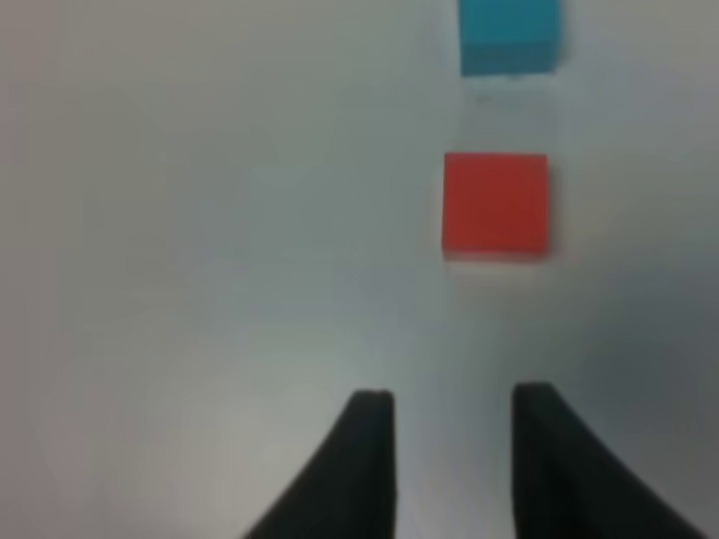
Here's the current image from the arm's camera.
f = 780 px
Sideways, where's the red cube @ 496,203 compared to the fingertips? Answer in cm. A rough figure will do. Right by 3 cm
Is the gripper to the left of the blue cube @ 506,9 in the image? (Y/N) Y
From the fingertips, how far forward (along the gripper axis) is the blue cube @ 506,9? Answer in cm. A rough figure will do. 23 cm
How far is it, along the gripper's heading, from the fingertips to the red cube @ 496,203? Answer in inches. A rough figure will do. 7 in
